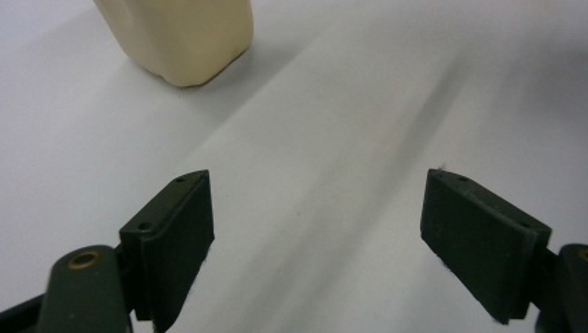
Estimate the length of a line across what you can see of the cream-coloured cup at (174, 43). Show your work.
Physical size ~ 9.5 cm
Edge pixels: (118, 43), (250, 43)
Size in the image = 250 - 118 = 132 px
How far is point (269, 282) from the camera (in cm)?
16.0
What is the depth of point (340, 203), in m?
0.18
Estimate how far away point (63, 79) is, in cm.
23.1
